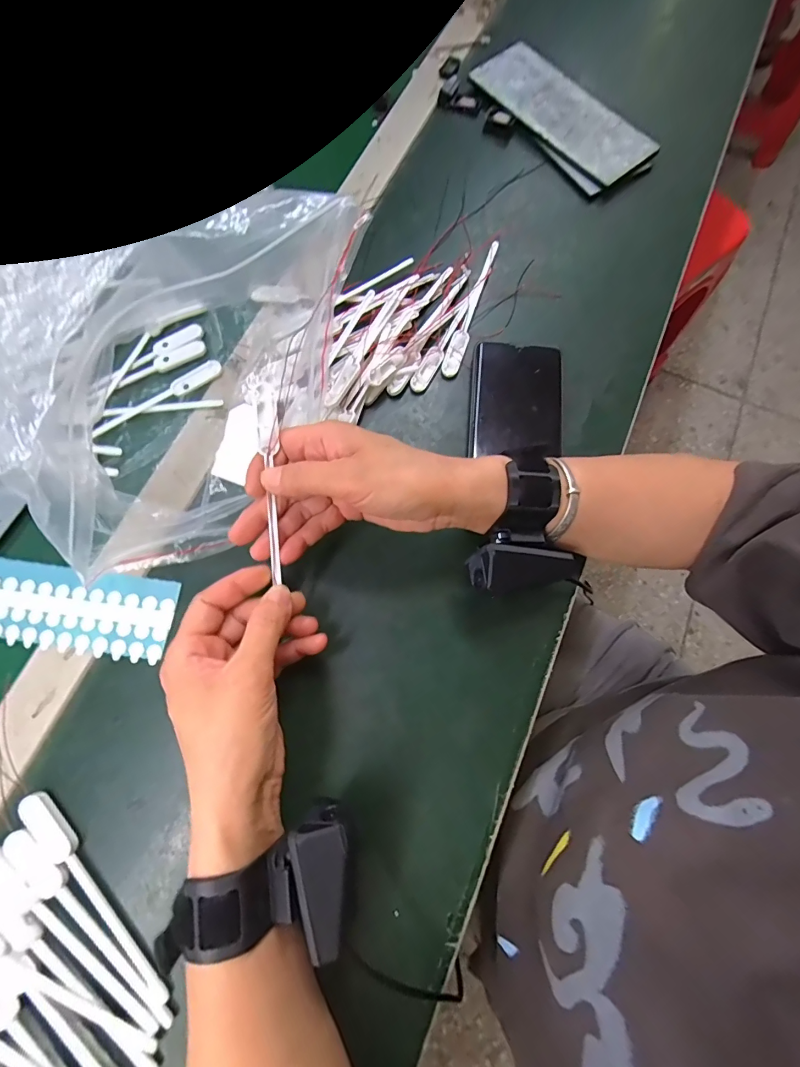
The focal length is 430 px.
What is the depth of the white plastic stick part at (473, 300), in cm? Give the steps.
Edges: (496, 239), (445, 378)
Physical span ≈ 13.2 cm
Span in the image = √((496 - 445)² + (378 - 239)²) = 148 px
Depth = focal length · physical span / span in the image = 430 · 13.2 / 148 = 38.4 cm
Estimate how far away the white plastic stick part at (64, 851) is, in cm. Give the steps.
Edges: (26, 796), (166, 1003)
Physical span ≈ 15.2 cm
Span in the image = √((166 - 26)² + (1003 - 796)²) = 250 px
Depth = focal length · physical span / span in the image = 430 · 15.2 / 250 = 26.1 cm
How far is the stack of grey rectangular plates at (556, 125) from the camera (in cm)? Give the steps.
Edges: (501, 51), (629, 176)
Physical span ≈ 18.7 cm
Span in the image = √((629 - 501)² + (176 - 51)²) = 179 px
Depth = focal length · physical span / span in the image = 430 · 18.7 / 179 = 44.9 cm
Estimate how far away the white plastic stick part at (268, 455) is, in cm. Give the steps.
Edges: (266, 390), (276, 585)
Physical span ≈ 12.4 cm
Span in the image = √((276 - 266)² + (585 - 390)²) = 195 px
Depth = focal length · physical span / span in the image = 430 · 12.4 / 195 = 27.3 cm
